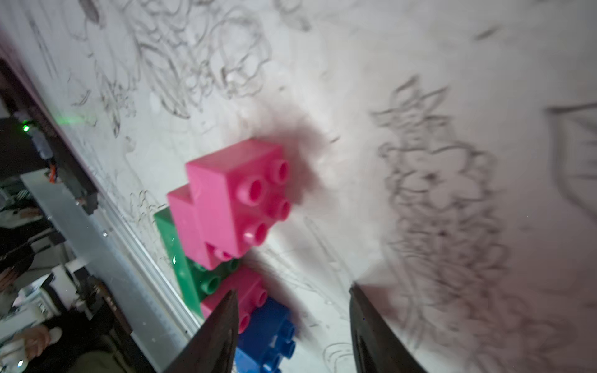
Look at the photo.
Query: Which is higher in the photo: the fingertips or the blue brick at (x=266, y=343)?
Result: the fingertips
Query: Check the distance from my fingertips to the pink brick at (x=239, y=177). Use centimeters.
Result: 6.2 cm
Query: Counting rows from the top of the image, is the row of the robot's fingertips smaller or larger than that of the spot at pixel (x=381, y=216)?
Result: larger
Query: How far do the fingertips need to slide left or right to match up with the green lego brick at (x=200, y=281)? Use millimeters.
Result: left by 50 mm
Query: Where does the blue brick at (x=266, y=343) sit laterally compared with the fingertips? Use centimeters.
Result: left by 1.5 cm
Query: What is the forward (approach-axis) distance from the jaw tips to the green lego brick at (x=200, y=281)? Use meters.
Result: 0.014 m
